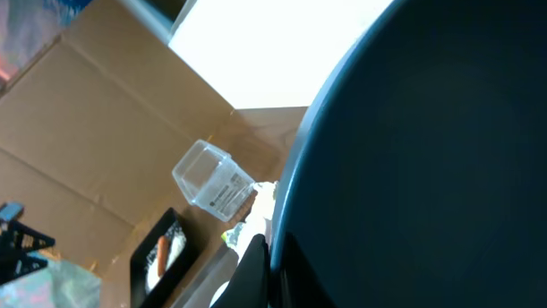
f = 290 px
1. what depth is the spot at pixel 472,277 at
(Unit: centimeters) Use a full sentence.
The range from the camera to the spot at pixel 472,277 is 13.6 centimeters.
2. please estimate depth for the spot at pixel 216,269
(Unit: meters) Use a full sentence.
The spot at pixel 216,269 is at a depth of 0.550 meters.
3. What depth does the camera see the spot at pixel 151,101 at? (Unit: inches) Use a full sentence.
The spot at pixel 151,101 has a depth from the camera of 41.9 inches.
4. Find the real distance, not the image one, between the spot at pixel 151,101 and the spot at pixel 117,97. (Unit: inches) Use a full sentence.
The vector from the spot at pixel 151,101 to the spot at pixel 117,97 has a length of 4.5 inches.
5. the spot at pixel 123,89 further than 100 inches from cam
No.
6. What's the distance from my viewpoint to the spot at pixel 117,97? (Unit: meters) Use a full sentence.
Measured from the camera, the spot at pixel 117,97 is 1.010 meters away.
